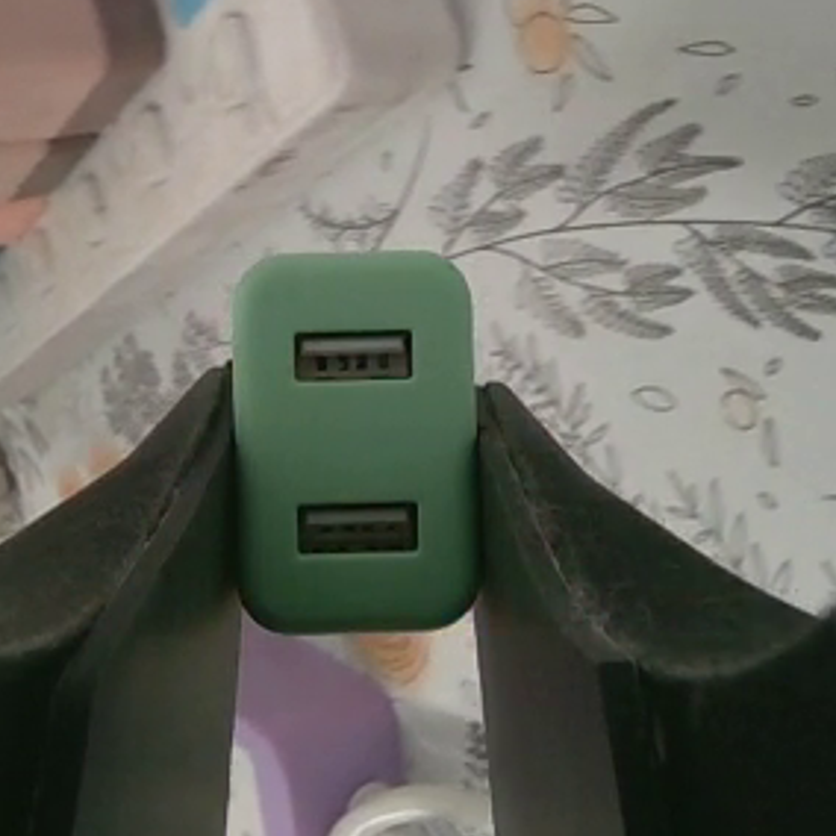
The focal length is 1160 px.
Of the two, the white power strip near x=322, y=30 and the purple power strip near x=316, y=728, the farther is the purple power strip.
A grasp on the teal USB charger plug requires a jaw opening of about 1.0 inches.
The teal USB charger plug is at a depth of 4.7 inches.
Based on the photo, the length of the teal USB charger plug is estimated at 1.5 inches.
